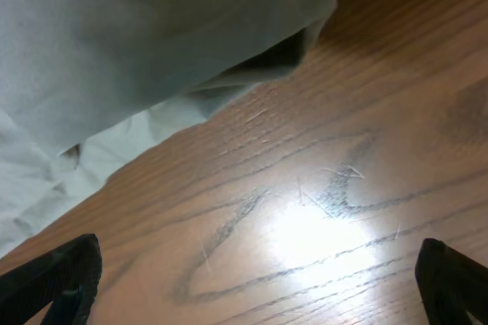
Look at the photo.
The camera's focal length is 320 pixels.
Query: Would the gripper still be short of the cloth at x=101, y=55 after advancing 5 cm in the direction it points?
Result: Yep.
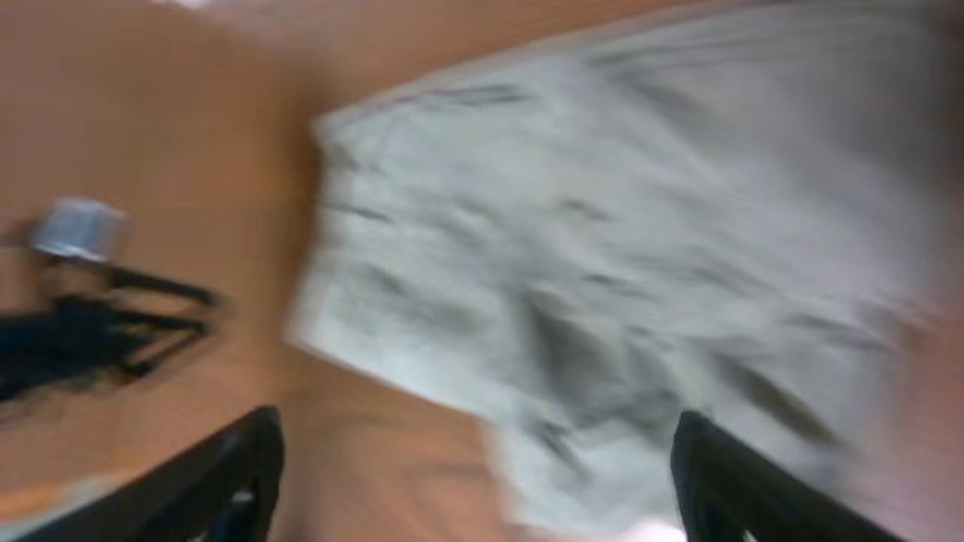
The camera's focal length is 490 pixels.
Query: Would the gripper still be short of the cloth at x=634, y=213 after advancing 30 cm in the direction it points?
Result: Nope.
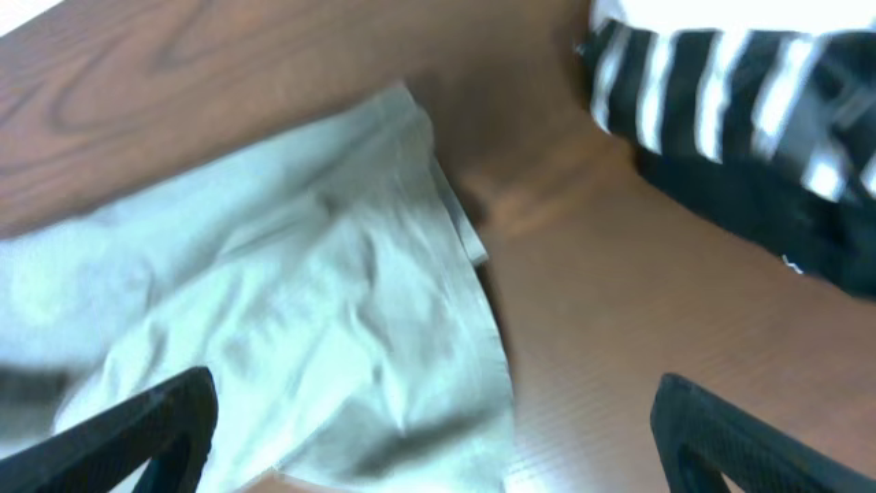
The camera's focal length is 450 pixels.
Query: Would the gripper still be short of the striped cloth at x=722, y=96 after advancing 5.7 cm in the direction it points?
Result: Yep.
